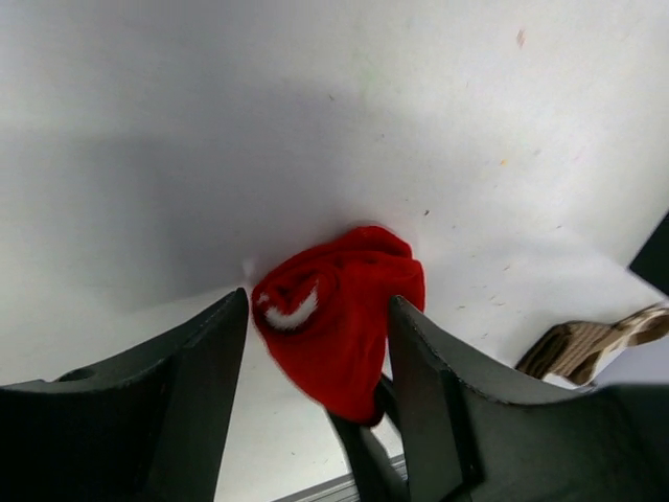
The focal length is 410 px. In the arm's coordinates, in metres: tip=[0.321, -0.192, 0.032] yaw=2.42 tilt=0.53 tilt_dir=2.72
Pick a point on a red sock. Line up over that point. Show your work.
Red sock: at (319, 307)
Spot straight below the gripper: (311, 295)
Error right in the picture ≈ 0.002 m
Error up in the picture ≈ -0.005 m
Picture right, in the arm's axes = (cos(yaw), sin(yaw)) = (cos(2.42), sin(2.42)) = (-0.751, 0.661)
Picture up, in the arm's axes = (-sin(yaw), cos(yaw)) = (-0.661, -0.751)
Move = error right × picture right + error up × picture up = 0.002 × (-0.751, 0.661) + (-0.005) × (-0.661, -0.751) = (0.002, 0.005) m
Goal = tip + move = (0.321, -0.192) + (0.002, 0.005) = (0.323, -0.187) m
Distance to move = √(0.002² + 0.005²) = 0.005 m
Lined up to begin with (within 0.02 m)? 0.005 < 0.02, so yes
